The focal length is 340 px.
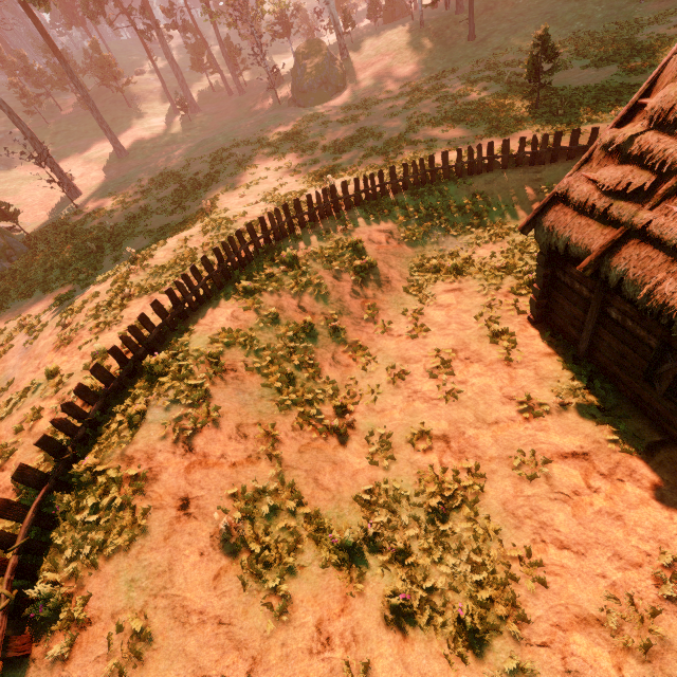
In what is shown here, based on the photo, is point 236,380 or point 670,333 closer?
point 670,333

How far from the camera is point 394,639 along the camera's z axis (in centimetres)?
608

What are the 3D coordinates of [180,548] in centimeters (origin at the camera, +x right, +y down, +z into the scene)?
(-289, 384, 618)

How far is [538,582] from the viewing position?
629 cm

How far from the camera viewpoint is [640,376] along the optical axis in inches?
296

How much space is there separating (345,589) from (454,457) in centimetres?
377

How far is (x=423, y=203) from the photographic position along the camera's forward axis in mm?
15758

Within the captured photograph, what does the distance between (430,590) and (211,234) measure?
15.4 metres

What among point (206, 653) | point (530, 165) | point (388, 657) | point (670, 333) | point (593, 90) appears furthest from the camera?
point (593, 90)

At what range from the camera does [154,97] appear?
57.2 m

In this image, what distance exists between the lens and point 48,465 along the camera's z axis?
7594 millimetres

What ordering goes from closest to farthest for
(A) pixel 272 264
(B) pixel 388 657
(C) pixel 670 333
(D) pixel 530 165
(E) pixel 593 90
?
(B) pixel 388 657 < (C) pixel 670 333 < (A) pixel 272 264 < (D) pixel 530 165 < (E) pixel 593 90

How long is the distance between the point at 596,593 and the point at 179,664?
7.02 meters

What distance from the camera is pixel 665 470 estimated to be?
6.95 meters

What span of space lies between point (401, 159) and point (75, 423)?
19144mm

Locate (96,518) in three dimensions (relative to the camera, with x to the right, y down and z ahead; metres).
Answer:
(-4.62, 3.45, 6.47)

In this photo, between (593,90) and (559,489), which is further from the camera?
(593,90)

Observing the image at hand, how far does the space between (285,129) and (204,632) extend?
35561mm

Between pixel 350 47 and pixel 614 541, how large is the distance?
52.9 meters

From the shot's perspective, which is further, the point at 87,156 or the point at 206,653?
the point at 87,156

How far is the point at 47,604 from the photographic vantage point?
5.75m

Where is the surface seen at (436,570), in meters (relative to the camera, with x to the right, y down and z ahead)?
(1.99, 4.72, 6.89)

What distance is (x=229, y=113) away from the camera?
4734cm
